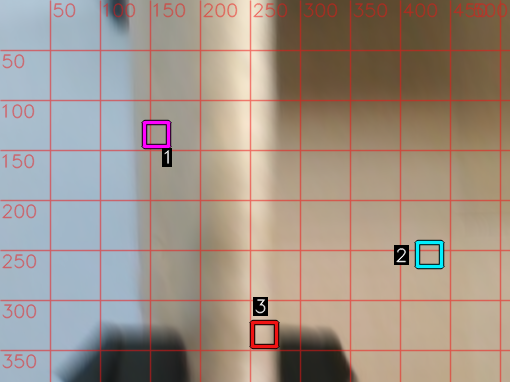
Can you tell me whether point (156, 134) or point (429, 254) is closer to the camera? point (156, 134)
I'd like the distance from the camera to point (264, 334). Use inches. 3.8
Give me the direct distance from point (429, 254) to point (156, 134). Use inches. 8.6
